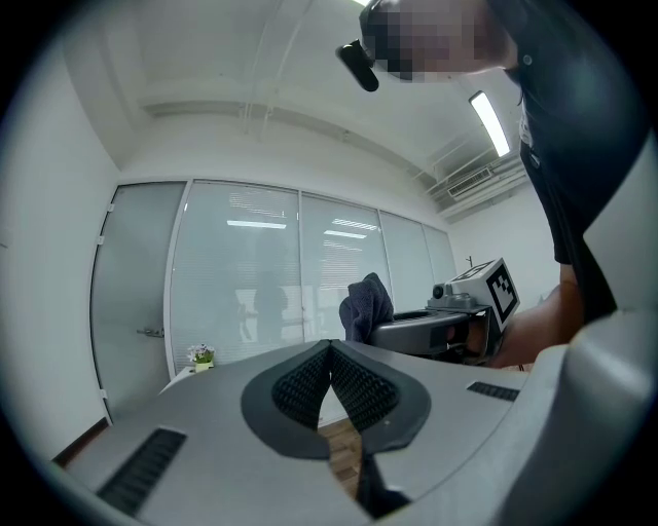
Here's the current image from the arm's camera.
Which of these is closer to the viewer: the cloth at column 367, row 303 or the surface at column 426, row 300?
the cloth at column 367, row 303

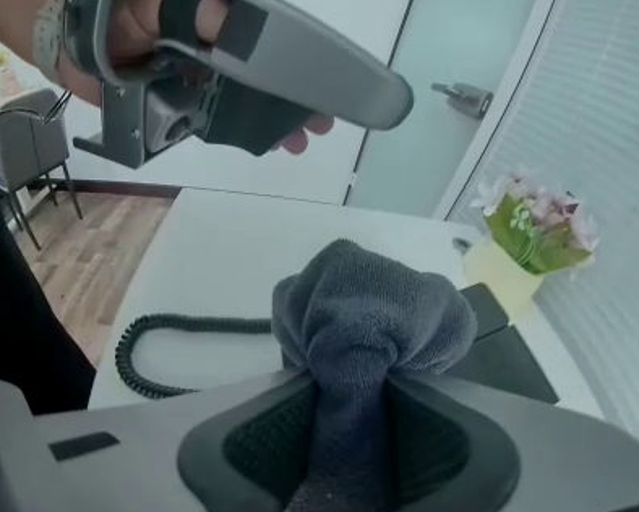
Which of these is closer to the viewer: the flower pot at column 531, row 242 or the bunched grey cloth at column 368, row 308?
the bunched grey cloth

